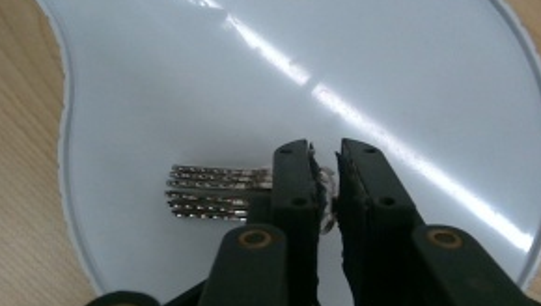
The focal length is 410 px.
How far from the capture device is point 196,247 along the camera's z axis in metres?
0.140

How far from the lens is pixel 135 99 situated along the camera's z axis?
0.142 meters

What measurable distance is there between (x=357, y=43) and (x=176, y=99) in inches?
2.58

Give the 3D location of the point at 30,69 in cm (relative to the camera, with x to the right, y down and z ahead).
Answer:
(-9.0, -3.1, 15.6)

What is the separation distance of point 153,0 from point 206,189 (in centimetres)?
6.9

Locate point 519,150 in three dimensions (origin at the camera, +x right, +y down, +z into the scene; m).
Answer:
(0.085, -0.001, 0.133)

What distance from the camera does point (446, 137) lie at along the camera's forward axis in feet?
0.445

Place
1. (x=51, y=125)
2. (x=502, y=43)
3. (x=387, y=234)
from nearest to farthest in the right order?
(x=387, y=234), (x=502, y=43), (x=51, y=125)

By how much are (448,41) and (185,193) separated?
104 mm

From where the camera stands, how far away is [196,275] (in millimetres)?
140

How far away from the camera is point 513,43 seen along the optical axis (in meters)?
0.133

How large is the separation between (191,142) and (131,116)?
0.023 m

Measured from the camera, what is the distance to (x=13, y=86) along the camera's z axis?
0.156 m

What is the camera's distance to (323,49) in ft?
0.459

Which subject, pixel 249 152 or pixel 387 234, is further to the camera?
pixel 249 152

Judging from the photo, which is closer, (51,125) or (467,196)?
(467,196)

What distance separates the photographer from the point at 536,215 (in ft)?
0.435
